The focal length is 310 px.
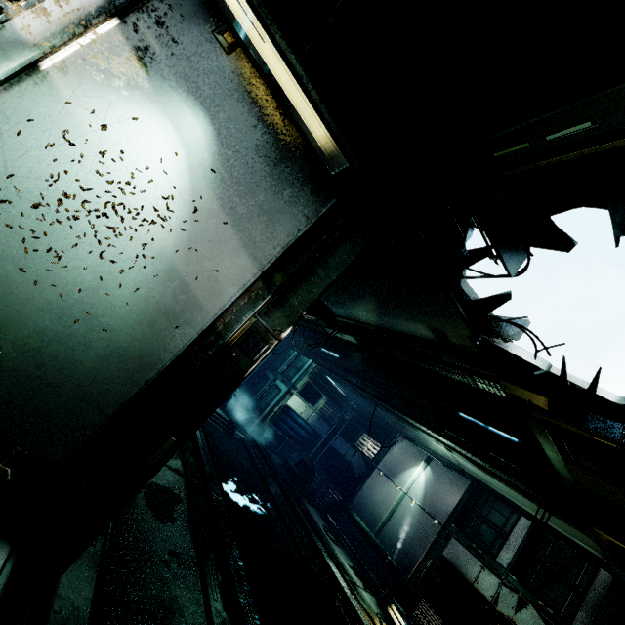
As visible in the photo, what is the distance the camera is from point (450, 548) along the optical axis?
9500 mm

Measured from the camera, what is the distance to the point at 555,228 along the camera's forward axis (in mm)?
2217

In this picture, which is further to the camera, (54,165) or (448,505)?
(448,505)

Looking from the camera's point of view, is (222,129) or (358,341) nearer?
(222,129)

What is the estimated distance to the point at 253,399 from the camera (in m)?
16.2

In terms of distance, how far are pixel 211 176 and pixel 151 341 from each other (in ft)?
3.77

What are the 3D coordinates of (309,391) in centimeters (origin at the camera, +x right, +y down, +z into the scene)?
(-17, 385, 1529)

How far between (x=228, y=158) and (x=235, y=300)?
0.95 meters

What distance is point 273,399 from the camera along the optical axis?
1495 centimetres

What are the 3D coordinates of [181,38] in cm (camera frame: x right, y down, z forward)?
(-80, -166, 189)

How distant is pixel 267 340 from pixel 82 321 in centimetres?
115

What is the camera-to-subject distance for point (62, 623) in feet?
7.84

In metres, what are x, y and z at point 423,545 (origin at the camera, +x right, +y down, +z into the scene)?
(3.54, 7.45, 9.99)

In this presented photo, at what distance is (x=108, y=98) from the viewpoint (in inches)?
69.7

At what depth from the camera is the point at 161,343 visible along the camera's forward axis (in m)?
2.05

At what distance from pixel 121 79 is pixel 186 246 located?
3.19 ft

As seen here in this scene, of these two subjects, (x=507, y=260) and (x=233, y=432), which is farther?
(x=233, y=432)

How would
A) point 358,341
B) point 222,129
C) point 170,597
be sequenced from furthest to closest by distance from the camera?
point 358,341, point 170,597, point 222,129

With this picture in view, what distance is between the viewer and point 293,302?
2.44 meters

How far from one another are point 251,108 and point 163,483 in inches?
222

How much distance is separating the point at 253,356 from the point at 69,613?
2.55 m

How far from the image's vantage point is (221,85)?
2021 millimetres

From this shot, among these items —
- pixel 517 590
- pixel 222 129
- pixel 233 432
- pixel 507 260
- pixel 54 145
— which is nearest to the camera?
pixel 54 145
